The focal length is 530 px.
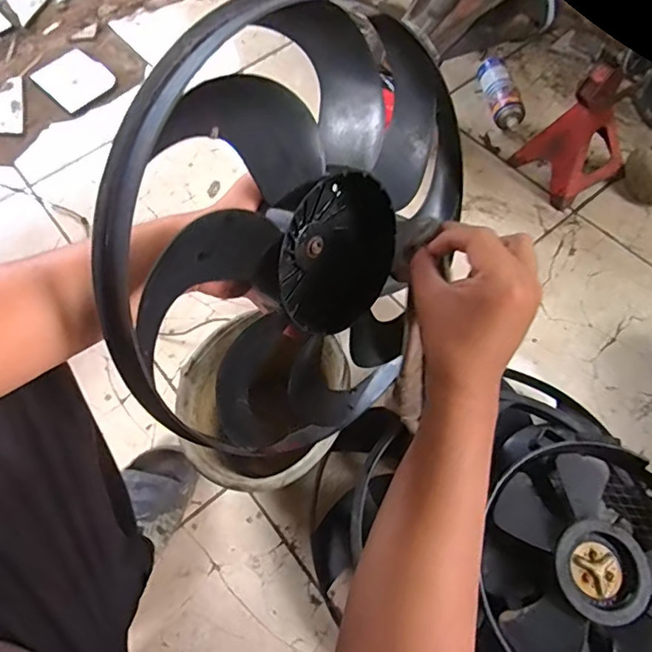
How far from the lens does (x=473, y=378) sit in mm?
377

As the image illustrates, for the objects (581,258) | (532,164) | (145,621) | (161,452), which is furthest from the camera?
(532,164)

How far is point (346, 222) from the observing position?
485mm

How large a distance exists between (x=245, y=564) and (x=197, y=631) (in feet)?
0.335

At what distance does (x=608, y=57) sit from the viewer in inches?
31.63

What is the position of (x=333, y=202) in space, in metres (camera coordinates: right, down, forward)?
(0.006, -0.109, 0.466)

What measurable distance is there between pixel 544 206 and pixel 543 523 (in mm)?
614

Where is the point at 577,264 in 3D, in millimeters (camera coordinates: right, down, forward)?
(452, -111, 945)

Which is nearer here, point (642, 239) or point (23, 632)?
point (23, 632)

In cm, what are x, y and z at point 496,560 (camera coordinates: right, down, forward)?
(21.3, 29.3, 65.7)

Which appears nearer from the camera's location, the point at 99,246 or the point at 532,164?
the point at 99,246

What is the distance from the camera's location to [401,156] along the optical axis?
0.482 meters

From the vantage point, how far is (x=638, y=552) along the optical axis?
625mm

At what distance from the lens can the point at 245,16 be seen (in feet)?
1.057

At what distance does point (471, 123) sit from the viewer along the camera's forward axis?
45.03 inches

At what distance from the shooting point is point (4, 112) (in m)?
1.204

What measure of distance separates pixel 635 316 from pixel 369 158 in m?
0.682

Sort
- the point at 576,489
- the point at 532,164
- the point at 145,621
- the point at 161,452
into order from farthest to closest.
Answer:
the point at 532,164 → the point at 161,452 → the point at 145,621 → the point at 576,489

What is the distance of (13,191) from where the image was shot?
113.4 centimetres

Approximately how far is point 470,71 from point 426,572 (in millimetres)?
1094

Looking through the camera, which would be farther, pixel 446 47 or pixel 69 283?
pixel 446 47

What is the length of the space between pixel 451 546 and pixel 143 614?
0.547 metres

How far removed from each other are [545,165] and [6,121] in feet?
3.894
